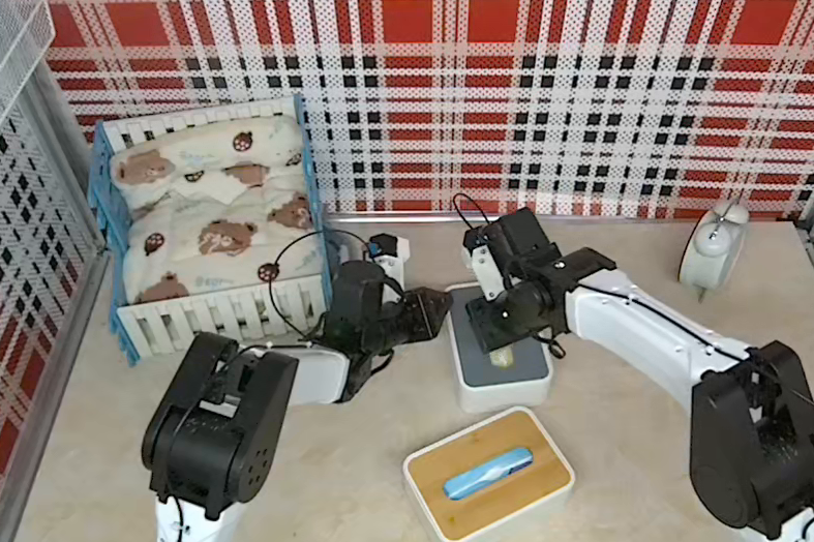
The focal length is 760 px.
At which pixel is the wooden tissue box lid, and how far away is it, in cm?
(466, 481), 89.8 cm
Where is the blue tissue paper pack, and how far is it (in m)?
(468, 482), 0.898 m
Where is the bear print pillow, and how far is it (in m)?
(225, 205), 1.145 m
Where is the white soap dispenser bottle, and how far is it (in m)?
(714, 247), 1.052 m
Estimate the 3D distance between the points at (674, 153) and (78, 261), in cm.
97.3
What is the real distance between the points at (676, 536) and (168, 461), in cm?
61.1
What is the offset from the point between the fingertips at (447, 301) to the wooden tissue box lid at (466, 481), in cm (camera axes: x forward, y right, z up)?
-16.3, 1.9, -21.2
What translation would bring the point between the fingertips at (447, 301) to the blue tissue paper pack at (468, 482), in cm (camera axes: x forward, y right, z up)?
-16.4, 2.0, -21.3
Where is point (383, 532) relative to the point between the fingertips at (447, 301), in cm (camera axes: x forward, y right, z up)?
-14.8, -8.1, -27.7
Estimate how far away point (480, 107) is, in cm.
113.9
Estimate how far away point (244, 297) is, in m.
1.029
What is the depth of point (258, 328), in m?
1.071
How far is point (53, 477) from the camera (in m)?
0.966
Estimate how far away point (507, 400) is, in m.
0.997
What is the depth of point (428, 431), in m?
0.993
